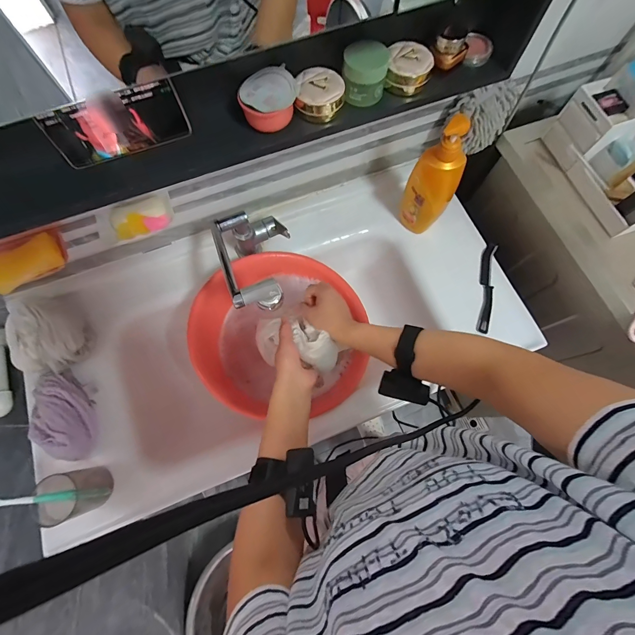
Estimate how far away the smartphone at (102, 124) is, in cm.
41.8
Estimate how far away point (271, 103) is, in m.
0.422
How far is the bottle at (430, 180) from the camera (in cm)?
62.6
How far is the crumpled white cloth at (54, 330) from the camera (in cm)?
62.7
